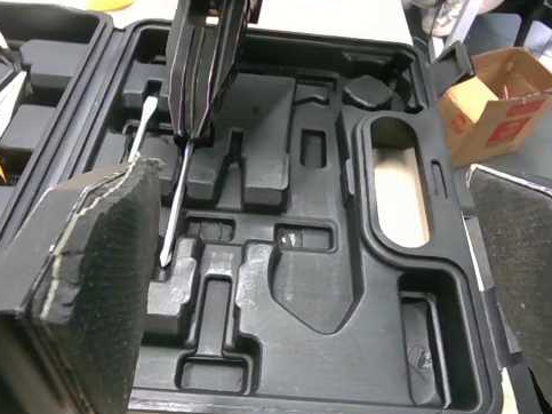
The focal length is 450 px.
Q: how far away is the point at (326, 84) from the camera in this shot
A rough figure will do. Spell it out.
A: twelve inches
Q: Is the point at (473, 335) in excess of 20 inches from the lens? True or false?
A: false
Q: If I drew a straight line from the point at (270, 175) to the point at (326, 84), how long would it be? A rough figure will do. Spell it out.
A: four inches
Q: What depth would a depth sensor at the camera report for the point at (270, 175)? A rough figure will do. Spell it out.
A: nine inches
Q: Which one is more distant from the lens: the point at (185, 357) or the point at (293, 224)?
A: the point at (293, 224)
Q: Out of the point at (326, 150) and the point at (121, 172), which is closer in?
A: the point at (121, 172)
